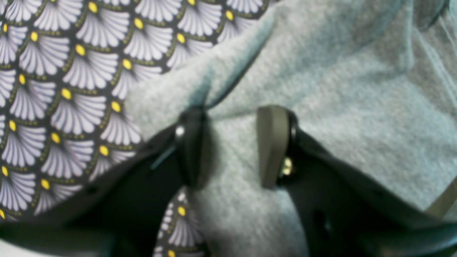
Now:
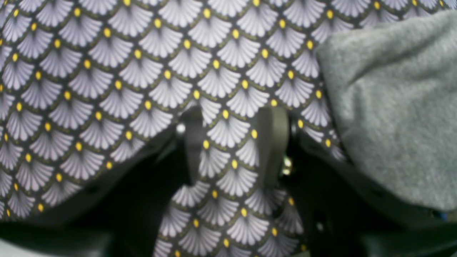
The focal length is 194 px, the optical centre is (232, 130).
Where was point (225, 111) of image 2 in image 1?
hidden
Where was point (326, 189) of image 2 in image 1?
on the gripper
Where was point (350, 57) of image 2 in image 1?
[160, 113]
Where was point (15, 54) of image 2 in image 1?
out of view
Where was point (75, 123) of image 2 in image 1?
out of view
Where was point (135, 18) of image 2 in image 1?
out of view
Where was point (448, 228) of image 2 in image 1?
on the gripper
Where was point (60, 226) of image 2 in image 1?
on the gripper
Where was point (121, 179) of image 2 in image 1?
on the gripper
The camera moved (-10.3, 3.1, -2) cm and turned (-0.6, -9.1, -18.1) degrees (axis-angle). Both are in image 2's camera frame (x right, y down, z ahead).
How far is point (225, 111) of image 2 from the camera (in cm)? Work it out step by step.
Match in image 1: hidden, so can't triangulate
Depth ~ 15.2 cm
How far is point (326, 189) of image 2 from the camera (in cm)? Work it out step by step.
Match in image 1: it moves with the camera, so can't triangulate
Depth ~ 7.1 cm
